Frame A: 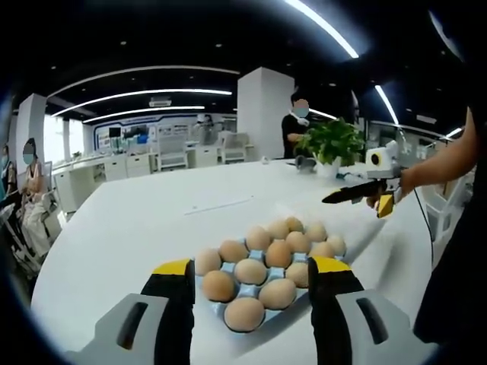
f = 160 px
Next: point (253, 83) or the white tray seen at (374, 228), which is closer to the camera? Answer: The white tray seen at (374, 228).
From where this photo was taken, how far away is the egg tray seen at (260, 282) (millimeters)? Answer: It's 180 mm away.
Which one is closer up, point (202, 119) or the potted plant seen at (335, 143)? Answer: Pretty sure it's the potted plant seen at (335, 143).
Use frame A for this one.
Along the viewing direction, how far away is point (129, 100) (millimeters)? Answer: Roughly 3977 mm from the viewpoint.
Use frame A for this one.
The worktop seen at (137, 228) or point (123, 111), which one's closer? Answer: The worktop seen at (137, 228) sits closer.
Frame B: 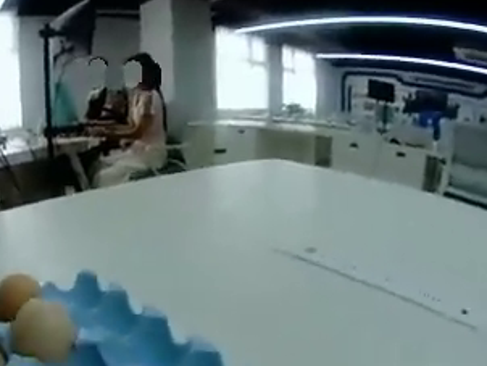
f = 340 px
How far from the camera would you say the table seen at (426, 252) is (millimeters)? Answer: I'd say 421 mm.
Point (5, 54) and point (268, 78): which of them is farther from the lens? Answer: Point (268, 78) is the more distant one.
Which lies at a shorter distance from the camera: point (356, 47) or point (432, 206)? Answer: Point (432, 206), it seems.
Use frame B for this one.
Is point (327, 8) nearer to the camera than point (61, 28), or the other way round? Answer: I'd say point (61, 28).
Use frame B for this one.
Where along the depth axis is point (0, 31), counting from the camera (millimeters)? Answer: It's roughly 3299 mm from the lens.
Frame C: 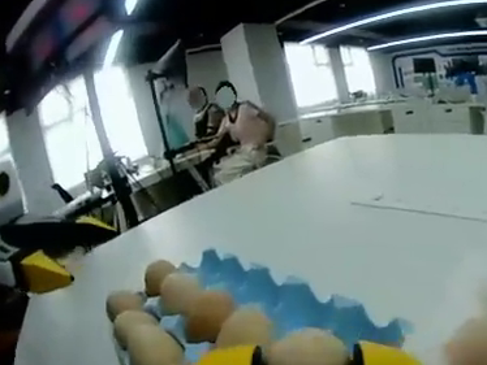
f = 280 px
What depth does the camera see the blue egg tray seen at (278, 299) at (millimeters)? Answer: Close to 197 mm.
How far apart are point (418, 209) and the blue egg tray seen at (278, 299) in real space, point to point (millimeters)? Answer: It comes to 234 mm.
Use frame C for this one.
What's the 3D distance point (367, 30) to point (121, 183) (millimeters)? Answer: approx 6343 mm
